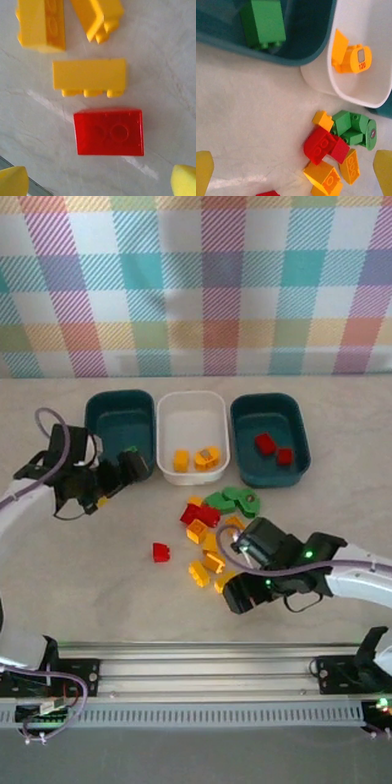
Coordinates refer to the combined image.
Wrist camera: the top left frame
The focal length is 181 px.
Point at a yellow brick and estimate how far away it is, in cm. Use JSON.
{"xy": [89, 76], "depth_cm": 11.5}
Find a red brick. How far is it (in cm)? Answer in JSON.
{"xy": [109, 132], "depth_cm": 12.6}
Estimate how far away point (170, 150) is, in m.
0.14
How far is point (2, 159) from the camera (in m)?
0.18
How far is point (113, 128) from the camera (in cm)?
12.5
